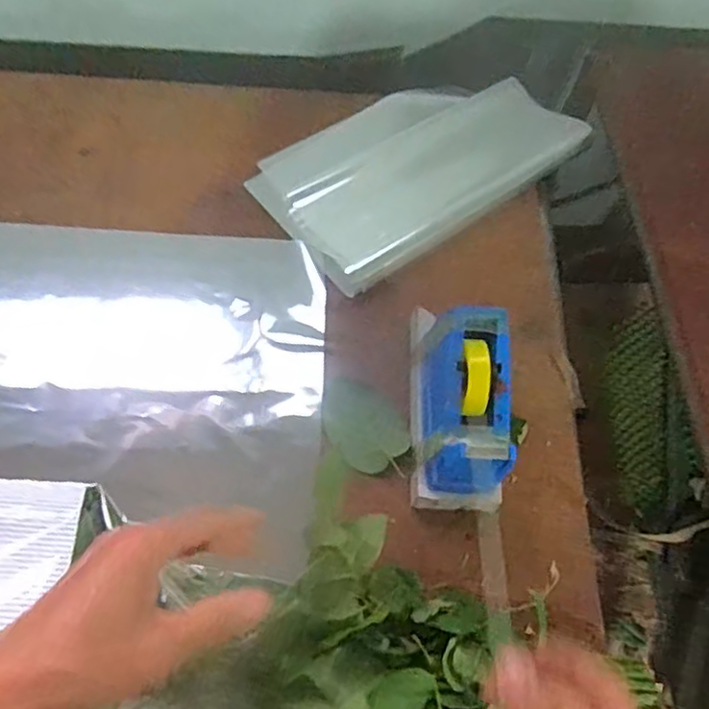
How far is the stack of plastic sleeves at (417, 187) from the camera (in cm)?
68.5
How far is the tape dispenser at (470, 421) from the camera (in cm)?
54.0
